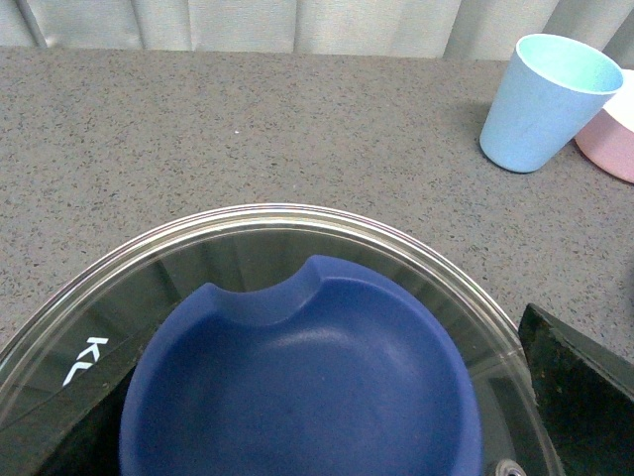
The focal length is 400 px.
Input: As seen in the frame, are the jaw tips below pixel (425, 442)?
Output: No.
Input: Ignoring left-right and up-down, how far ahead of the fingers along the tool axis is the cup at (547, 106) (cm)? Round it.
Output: Roughly 20 cm.
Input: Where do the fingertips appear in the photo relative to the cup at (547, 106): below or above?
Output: The fingertips appear below the cup at (547, 106) in the photo.
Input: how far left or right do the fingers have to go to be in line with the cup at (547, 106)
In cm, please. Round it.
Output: That's 15 cm to the right.
